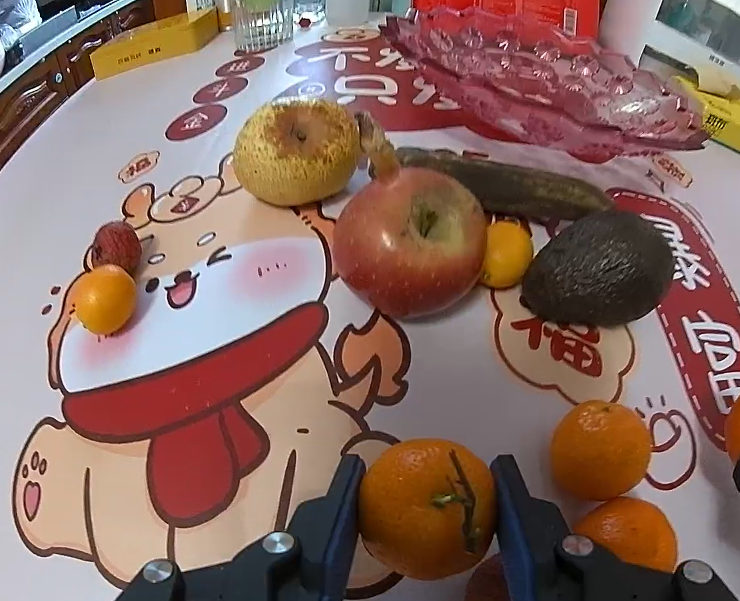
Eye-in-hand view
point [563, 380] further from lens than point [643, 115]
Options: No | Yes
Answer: No
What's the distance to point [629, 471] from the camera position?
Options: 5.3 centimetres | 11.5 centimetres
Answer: 11.5 centimetres
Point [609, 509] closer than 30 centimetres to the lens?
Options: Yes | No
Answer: Yes
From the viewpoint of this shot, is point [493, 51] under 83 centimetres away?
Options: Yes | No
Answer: Yes
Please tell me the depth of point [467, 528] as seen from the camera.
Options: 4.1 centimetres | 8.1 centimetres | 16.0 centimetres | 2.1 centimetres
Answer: 8.1 centimetres
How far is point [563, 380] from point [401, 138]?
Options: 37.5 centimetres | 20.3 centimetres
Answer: 20.3 centimetres
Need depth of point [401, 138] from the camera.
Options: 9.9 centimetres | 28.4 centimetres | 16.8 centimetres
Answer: 28.4 centimetres
